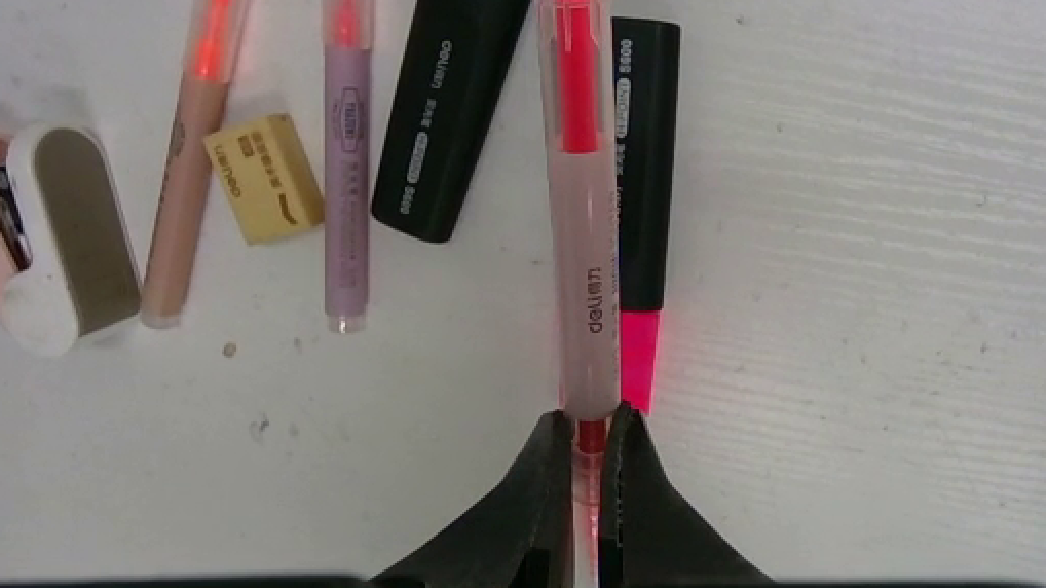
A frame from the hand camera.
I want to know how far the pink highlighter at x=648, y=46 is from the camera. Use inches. Somewhere near 7.7in.
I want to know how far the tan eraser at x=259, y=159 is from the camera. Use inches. Somewhere near 8.7in.
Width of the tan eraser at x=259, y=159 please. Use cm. That'd be about 2.4cm.
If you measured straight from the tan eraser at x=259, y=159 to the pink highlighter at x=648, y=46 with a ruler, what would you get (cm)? 11.1cm or so.
